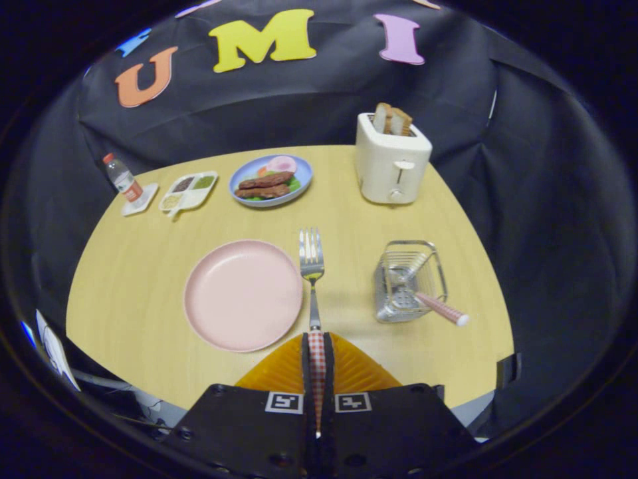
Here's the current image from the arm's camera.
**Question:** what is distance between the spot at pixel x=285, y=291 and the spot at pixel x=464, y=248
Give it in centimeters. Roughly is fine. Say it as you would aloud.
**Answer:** Thirty-seven centimetres.

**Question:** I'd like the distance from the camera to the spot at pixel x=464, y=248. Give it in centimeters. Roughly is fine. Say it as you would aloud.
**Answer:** Thirty-seven centimetres.

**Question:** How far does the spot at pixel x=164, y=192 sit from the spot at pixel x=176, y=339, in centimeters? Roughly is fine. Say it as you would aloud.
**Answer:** Fifty-one centimetres.

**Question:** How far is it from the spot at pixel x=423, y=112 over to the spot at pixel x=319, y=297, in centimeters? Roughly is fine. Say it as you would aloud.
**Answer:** Seventy-nine centimetres.

